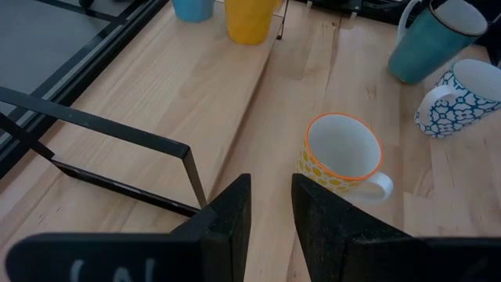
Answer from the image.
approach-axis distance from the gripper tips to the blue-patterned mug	25.1 centimetres.
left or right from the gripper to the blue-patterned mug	Right.
